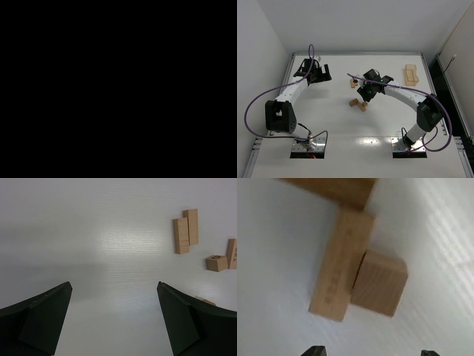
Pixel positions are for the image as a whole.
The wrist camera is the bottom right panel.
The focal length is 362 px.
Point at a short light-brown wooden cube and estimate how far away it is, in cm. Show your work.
Pixel: (379, 282)
Endpoints: (358, 274), (403, 289)
Span in pixels = sqrt((403 - 358)^2 + (289 - 274)^2) = 47 px
Real span ≈ 2.9 cm
Distance from the camera = focal length * real span / span in pixels = 362 * 2.9 / 47 = 22.3 cm
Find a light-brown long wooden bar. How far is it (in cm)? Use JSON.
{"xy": [341, 263], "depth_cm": 23.5}
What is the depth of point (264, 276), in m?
0.253
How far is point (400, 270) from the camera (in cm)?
22.3
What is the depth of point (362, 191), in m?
0.205
